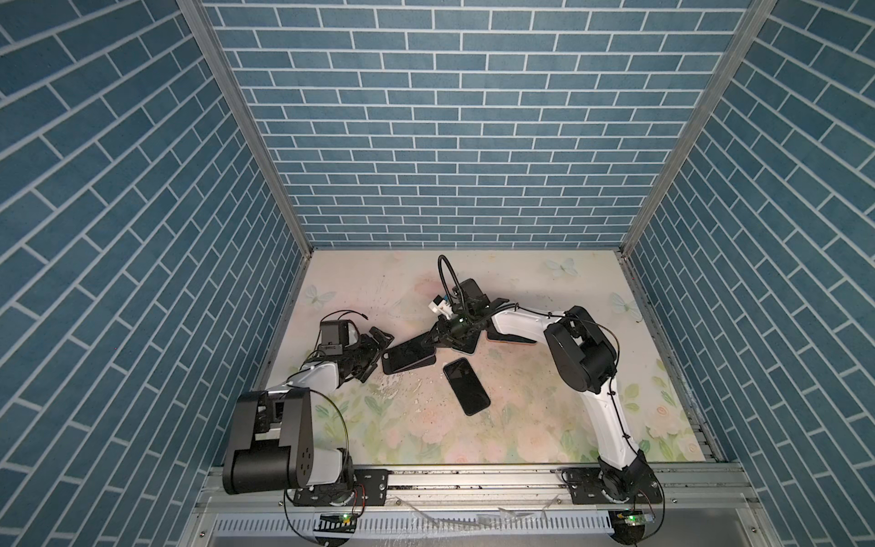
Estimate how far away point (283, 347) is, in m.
0.990
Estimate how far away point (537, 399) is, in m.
0.886
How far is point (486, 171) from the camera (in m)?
1.026
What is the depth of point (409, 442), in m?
0.817
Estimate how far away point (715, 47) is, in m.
0.780
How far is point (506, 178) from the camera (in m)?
1.048
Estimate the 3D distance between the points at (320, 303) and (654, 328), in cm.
106.8
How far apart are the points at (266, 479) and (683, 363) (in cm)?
106.7
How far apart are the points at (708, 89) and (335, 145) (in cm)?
98.8
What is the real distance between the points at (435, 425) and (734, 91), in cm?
108.7
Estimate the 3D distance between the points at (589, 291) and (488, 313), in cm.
52.8
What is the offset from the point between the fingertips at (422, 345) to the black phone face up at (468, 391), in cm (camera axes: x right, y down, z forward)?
12.6, 11.5, -2.9
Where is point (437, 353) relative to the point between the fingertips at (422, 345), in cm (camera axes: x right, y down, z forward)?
4.0, 3.1, 5.1
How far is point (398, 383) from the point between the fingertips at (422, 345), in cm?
12.0
